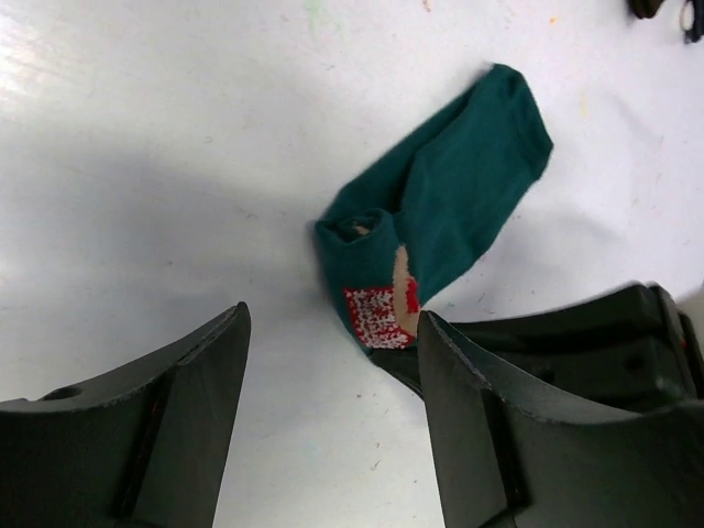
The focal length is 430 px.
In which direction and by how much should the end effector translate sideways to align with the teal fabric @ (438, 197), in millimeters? I'd say 51 millimeters right.
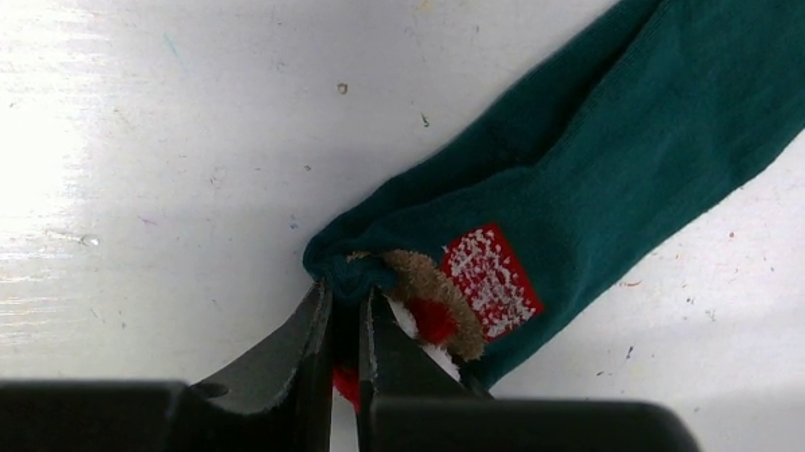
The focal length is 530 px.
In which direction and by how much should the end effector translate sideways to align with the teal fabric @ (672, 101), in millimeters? I'd say 99 millimeters right.
